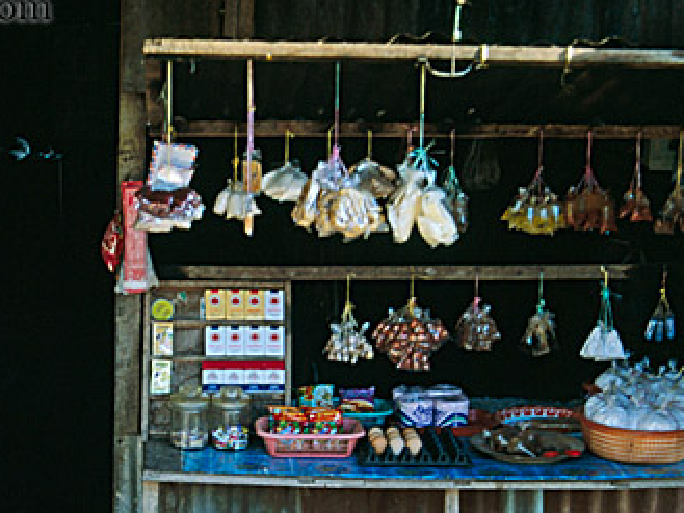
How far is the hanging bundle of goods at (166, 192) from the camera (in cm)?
390.0
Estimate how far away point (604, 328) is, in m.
4.496
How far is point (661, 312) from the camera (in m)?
4.570
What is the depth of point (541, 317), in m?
4.672
